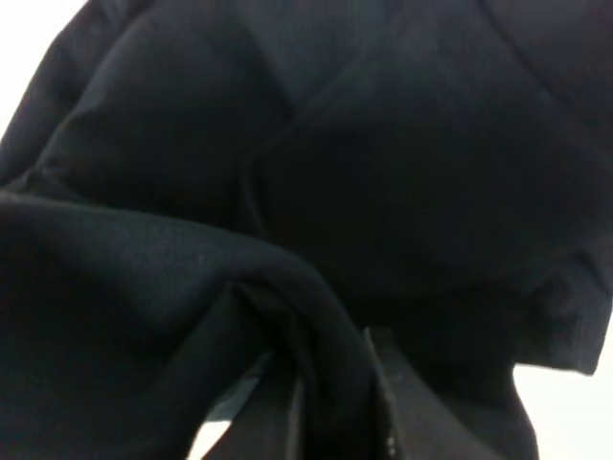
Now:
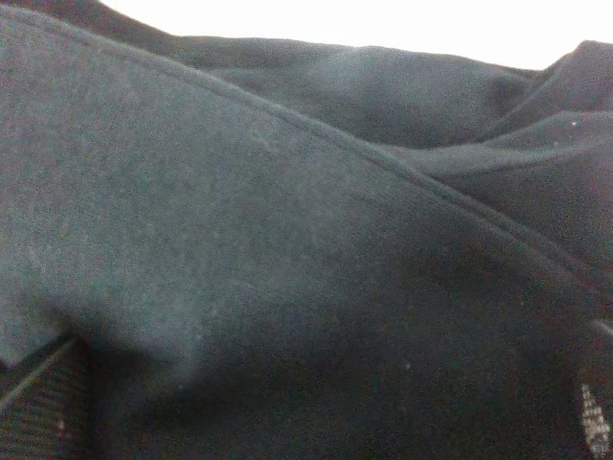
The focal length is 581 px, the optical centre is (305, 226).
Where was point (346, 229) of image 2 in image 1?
out of view
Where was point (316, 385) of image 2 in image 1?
out of view
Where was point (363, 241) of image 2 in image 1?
out of view
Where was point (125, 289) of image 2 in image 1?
out of view
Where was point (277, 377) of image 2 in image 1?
out of view
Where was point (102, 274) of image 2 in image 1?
out of view
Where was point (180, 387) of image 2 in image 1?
out of view
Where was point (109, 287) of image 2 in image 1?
out of view
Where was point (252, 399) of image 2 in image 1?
out of view
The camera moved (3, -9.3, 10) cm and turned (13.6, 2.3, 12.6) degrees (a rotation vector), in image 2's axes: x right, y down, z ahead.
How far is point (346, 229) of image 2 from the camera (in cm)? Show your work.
Match in image 1: out of view, so can't triangulate
Depth by eye ≈ 11.6 cm
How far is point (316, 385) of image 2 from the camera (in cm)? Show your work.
Match in image 1: out of view, so can't triangulate
Depth by eye ≈ 11.5 cm
